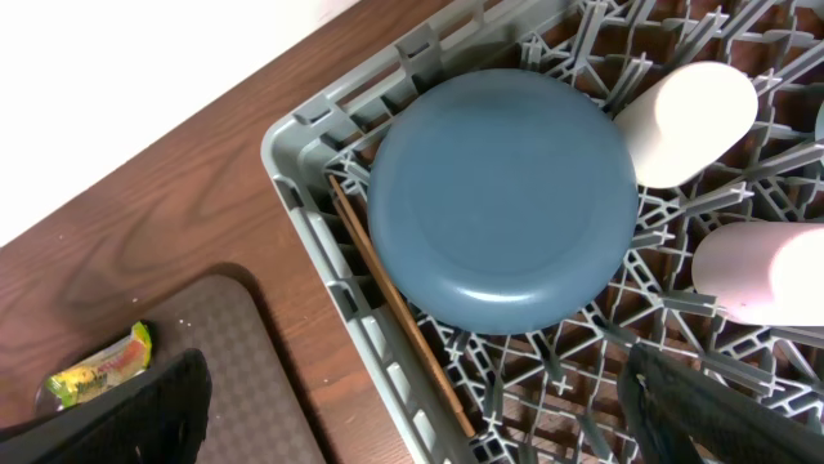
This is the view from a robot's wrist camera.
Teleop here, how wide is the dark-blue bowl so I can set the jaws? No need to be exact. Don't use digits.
Eighteen centimetres
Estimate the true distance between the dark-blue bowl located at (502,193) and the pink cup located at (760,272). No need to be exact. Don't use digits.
Sixteen centimetres
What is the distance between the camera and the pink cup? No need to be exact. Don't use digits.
Twenty-five centimetres
